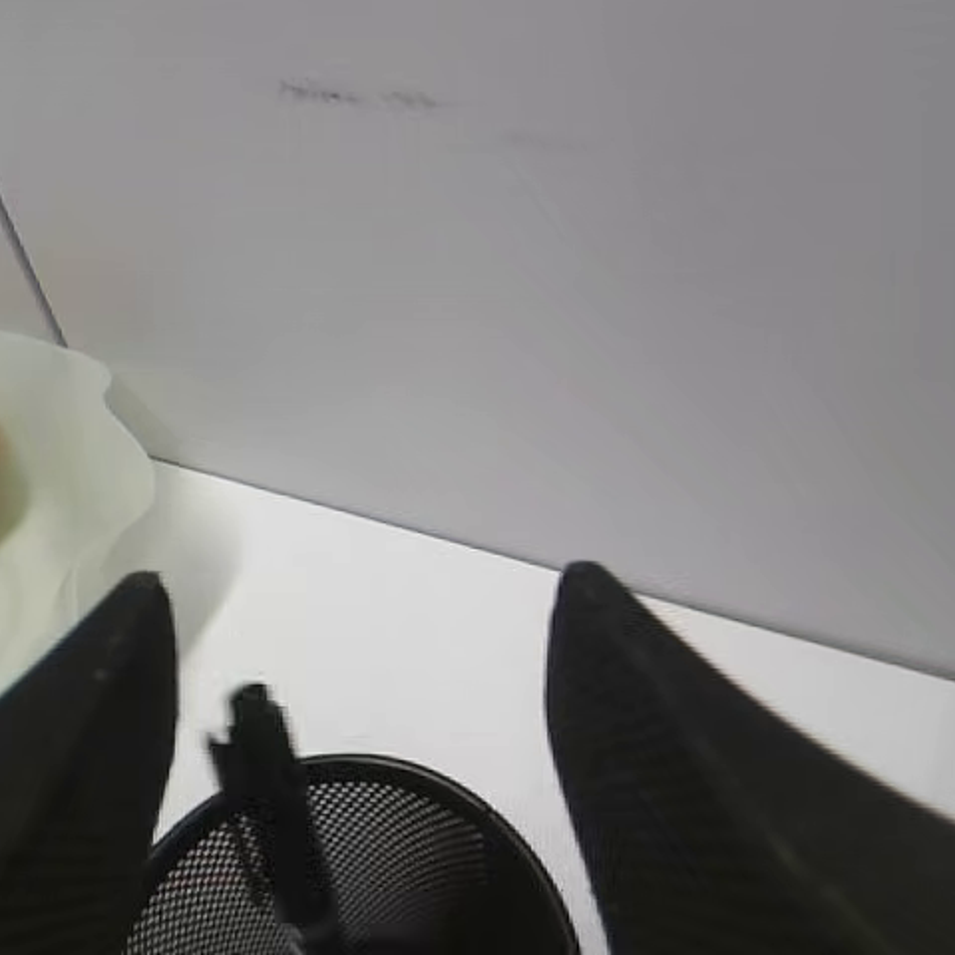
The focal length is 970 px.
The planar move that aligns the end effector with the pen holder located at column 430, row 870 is 1.5 cm right and 10.0 cm down.
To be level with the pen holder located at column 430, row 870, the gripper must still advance 5.6 cm.
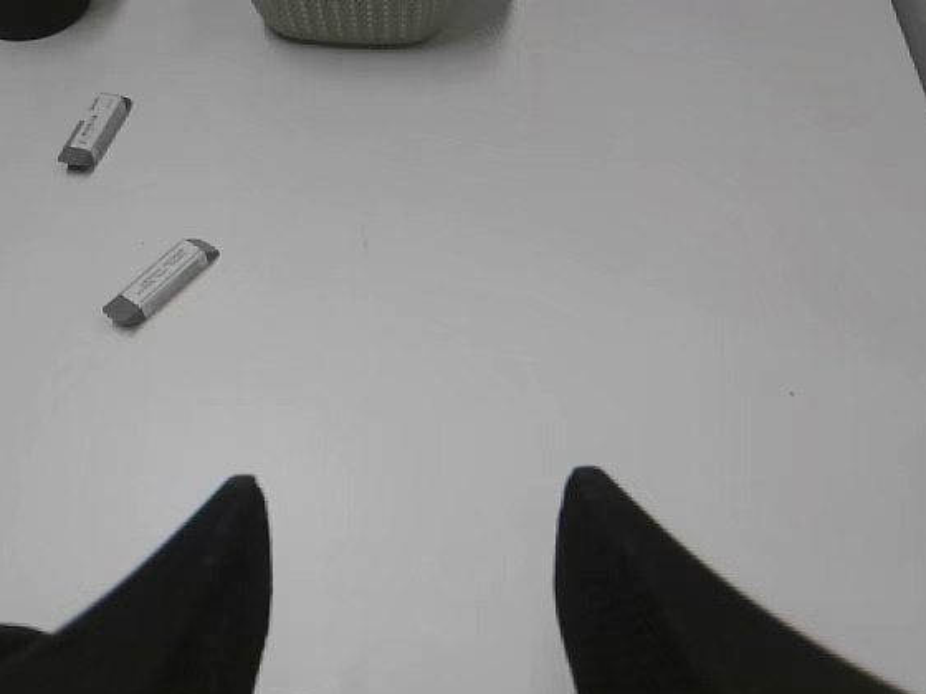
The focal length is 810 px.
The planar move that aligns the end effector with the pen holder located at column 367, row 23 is 2.1 cm left and 5.8 cm up.
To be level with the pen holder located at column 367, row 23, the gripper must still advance 43.6 cm.
